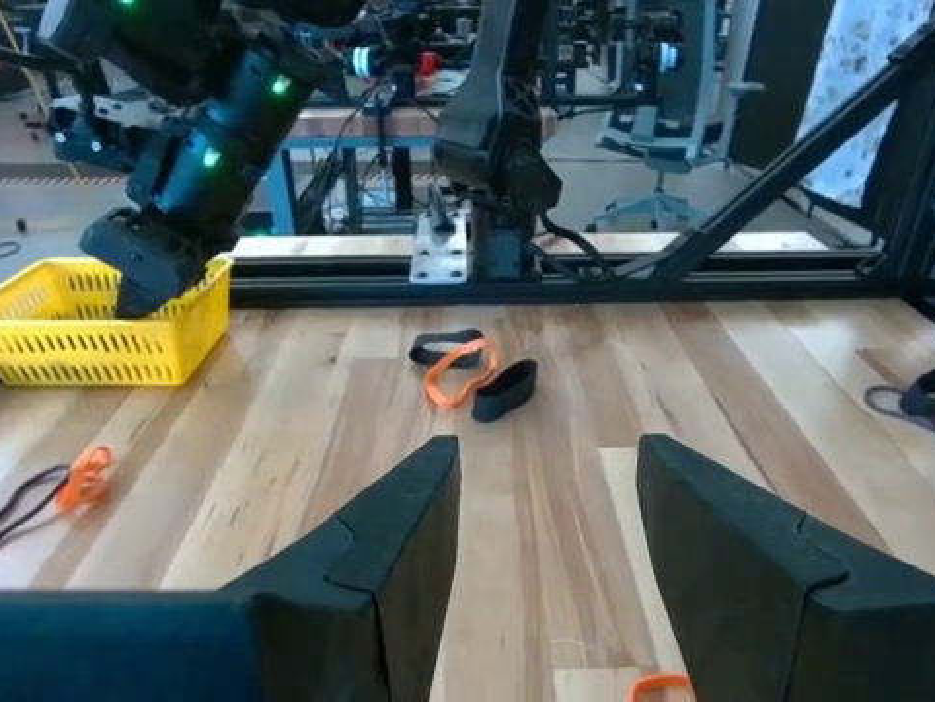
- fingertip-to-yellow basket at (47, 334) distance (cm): 42.4
